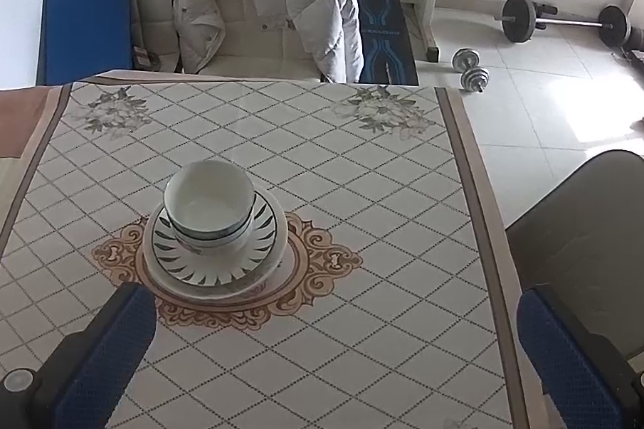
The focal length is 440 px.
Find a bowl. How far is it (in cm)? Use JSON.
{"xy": [209, 199], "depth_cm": 54.2}
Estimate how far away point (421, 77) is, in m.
2.088
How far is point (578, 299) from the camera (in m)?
0.671
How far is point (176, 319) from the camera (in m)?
0.543
